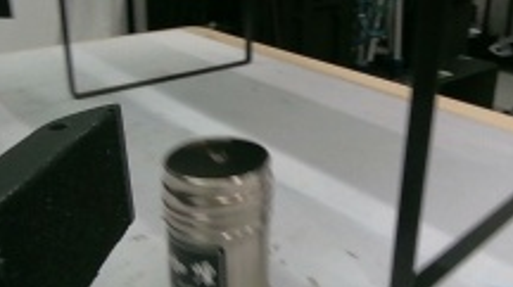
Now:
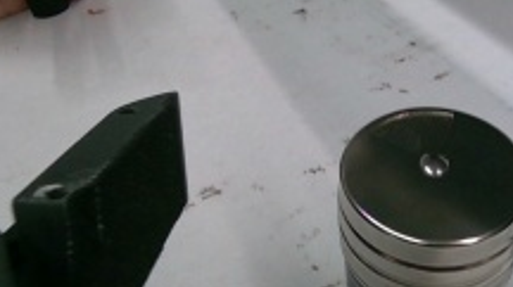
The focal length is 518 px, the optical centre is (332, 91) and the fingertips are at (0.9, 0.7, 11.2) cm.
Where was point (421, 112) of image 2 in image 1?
[212, 139]
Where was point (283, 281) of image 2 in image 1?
out of view
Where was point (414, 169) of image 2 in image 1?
[207, 158]
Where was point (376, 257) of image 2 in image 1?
[187, 202]
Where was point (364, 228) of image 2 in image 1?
[177, 186]
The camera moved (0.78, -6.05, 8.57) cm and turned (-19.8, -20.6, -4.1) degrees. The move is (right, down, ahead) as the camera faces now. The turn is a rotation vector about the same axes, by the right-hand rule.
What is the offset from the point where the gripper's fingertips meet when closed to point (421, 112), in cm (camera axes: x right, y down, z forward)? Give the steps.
Match in image 1: (212, 139)
Lens distortion: small
Corrected for the turn = (212, 139) rotated by (19.8, 20.6, 4.1) degrees = (405, -46)
Parallax in y = -46 − 112 = -158 px
Pixels from centre = -46 − 91 = -137 px
Depth = (focal length × move down − pixels from centre × move ahead) / parallax = (518 × (-6.05) − (-137) × 8.57) / (-158) = (-3133.9 − (-1174.09)) / (-158) = -1959.81 / (-158) = 12.4 cm
Right of the camera = (x − centre x) × depth / focal length = (421 − 332) × 12.4 / 518 = 2.1 cm
Down from the camera = (y − centre y) × depth / focal length = (112 − 91) × 12.4 / 518 = 0.5 cm
From the fingertips = (right, down, depth) − fingertips = (2.1, 0.5, 12.4) − (0.9, 0.7, 11.2) = (1.2, -0.2, 1.2) cm
Between the fingers? maybe
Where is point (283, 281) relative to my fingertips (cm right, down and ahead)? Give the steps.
Match in image 1: out of view, so can't triangulate
Depth ≈ 17.8 cm
Right of the camera = (x − centre x) × depth / focal length = (283 − 332) × 17.8 / 518 = -1.7 cm
Down from the camera = (y − centre y) × depth / focal length = (281 − 91) × 17.8 / 518 = 6.5 cm
From the fingertips = (right, down, depth) − fingertips = (-1.7, 6.5, 17.8) − (0.9, 0.7, 11.2) = (-2.6, 5.8, 6.6) cm
Between the fingers? no
